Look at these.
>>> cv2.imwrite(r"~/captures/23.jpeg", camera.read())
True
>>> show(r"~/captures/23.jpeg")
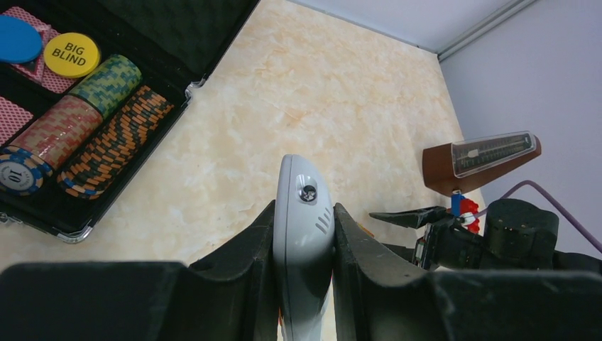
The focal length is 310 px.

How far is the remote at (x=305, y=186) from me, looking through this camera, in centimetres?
The camera sees the remote at (x=305, y=186) at a depth of 10.5cm.
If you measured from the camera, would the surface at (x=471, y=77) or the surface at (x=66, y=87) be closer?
From the camera's viewpoint, the closer of the surface at (x=471, y=77) and the surface at (x=66, y=87) is the surface at (x=66, y=87).
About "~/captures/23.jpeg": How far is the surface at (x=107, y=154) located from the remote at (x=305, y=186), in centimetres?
A straight line from the surface at (x=107, y=154) to the remote at (x=305, y=186) would be 28.2cm long.
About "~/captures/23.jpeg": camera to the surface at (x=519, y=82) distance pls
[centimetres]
Looking through the camera, the surface at (x=519, y=82) is about 76.4cm away.
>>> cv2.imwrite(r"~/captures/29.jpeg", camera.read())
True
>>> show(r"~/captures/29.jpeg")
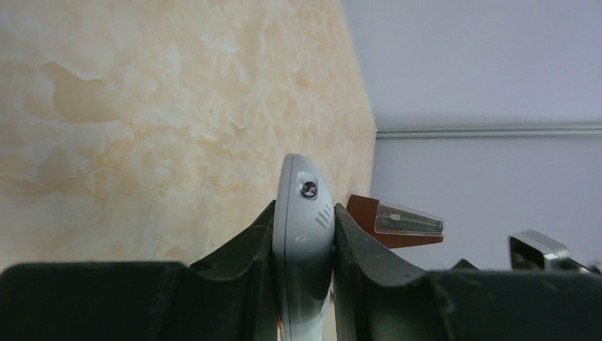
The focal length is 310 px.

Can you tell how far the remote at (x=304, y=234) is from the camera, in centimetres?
The picture puts the remote at (x=304, y=234) at a depth of 9.4cm.
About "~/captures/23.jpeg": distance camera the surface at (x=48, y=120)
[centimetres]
By my estimate, the surface at (x=48, y=120) is 28.0cm from the camera.
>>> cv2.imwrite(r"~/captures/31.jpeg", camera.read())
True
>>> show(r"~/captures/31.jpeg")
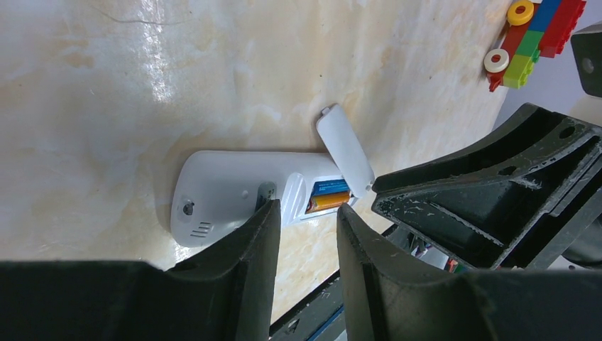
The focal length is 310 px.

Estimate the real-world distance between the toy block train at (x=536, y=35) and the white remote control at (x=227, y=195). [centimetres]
The white remote control at (x=227, y=195) lies at a distance from the toy block train at (x=536, y=35) of about 44.1cm.
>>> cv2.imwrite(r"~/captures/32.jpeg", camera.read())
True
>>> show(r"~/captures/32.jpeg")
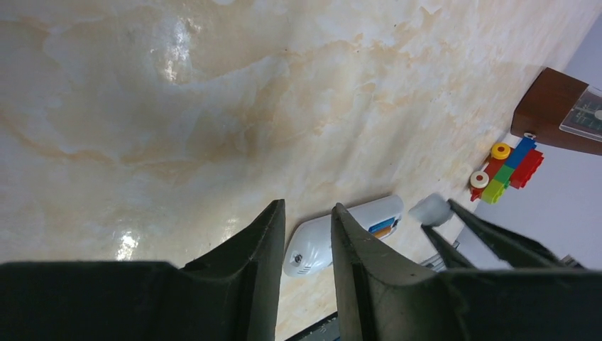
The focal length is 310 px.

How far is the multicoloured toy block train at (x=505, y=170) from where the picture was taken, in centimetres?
The camera sees the multicoloured toy block train at (x=505, y=170) at a depth of 51.4cm.
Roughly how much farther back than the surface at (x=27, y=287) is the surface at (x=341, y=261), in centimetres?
Depth-wise, the surface at (x=341, y=261) exceeds the surface at (x=27, y=287) by 7.3cm.
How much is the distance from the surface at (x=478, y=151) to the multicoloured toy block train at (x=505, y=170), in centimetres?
The segment joining the surface at (x=478, y=151) and the multicoloured toy block train at (x=505, y=170) has a length of 9.1cm.
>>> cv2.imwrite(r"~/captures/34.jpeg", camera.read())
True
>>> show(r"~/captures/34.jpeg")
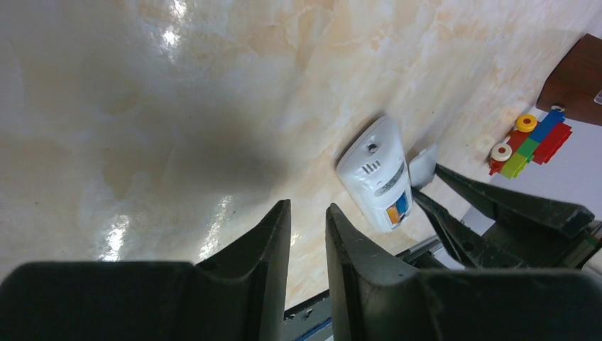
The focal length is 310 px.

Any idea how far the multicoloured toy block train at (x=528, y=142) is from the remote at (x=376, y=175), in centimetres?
The real-world distance between the multicoloured toy block train at (x=528, y=142) and the remote at (x=376, y=175) is approximately 44.0cm.
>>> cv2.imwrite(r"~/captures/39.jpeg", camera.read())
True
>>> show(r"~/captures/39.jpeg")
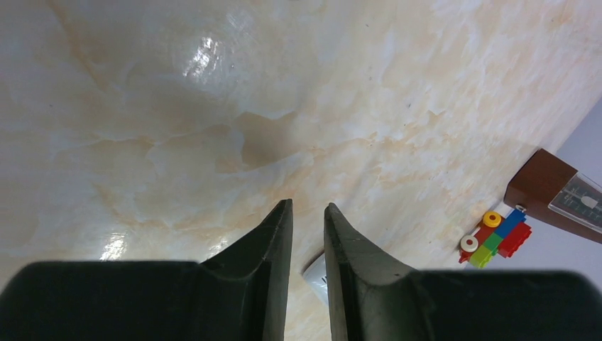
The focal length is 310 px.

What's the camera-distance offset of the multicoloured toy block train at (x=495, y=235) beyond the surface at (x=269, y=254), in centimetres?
From the camera, the multicoloured toy block train at (x=495, y=235) is more distant than the surface at (x=269, y=254) by 45.7cm.
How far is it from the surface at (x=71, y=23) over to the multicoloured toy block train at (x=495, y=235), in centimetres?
Measured point to point, the surface at (x=71, y=23) and the multicoloured toy block train at (x=495, y=235) are 63.1cm apart.
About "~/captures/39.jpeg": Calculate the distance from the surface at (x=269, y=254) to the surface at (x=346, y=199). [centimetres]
The segment joining the surface at (x=269, y=254) and the surface at (x=346, y=199) has a length of 13.6cm.
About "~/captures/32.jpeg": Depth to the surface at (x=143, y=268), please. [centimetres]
From the lens, the surface at (x=143, y=268) is about 3.4cm away.
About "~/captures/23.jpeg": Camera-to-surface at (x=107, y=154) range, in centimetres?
The surface at (x=107, y=154) appears at a camera distance of 30.4cm.
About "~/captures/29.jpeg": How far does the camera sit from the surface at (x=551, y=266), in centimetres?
The distance from the camera to the surface at (x=551, y=266) is 24.8cm.
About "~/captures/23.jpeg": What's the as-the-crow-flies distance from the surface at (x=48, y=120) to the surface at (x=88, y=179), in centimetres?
A straight line from the surface at (x=48, y=120) to the surface at (x=88, y=179) would be 6.3cm long.
